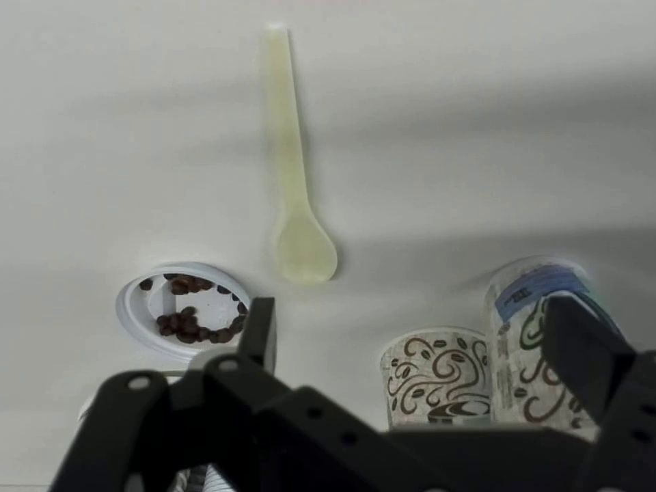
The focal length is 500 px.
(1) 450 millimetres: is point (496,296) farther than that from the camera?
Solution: no
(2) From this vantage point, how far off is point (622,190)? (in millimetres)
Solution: 259
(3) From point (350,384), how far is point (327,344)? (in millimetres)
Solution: 56
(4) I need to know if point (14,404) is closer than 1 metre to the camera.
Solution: yes
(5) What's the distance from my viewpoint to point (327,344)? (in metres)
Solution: 0.368
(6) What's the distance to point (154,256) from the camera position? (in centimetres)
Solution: 31.5
